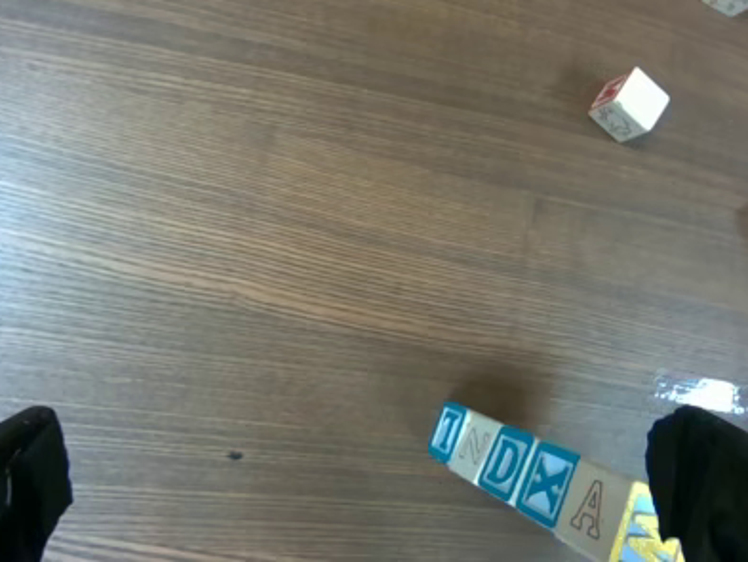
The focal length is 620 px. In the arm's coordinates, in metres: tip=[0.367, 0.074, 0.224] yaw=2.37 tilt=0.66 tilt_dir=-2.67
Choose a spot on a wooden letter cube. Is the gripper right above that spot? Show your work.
Wooden letter cube: pixel (630, 101)
Where the gripper would land: (252, 357)
Gap right in the picture ~ 0.216 m
Gap up in the picture ~ 0.152 m
Picture right, in the arm's axes = (cos(yaw), sin(yaw)) = (cos(2.37), sin(2.37)) = (-0.717, 0.697)
Picture up, in the arm's axes = (-sin(yaw), cos(yaw)) = (-0.697, -0.717)
Move = gap right * picture right + gap up * picture up = 0.216 * (-0.717, 0.697) + 0.152 * (-0.697, -0.717) = (-0.261, 0.042) m
Goal = tip + move = (0.367, 0.074) + (-0.261, 0.042) = (0.106, 0.116) m
Length of the move = sqrt((-0.261)**2 + 0.042**2) = 0.264 m
Lined up (within 0.02 m)? 0.264 >= 0.02, so no
